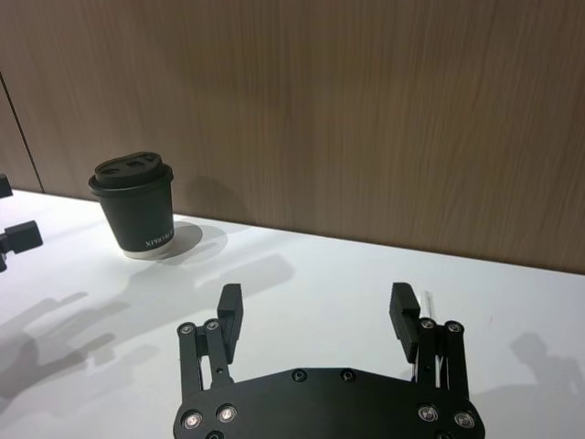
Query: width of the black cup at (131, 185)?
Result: roughly 7 cm
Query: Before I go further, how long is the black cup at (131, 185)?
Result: I'd put the black cup at (131, 185) at 12 cm.
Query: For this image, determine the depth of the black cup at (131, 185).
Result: The camera is 37 cm from the black cup at (131, 185).
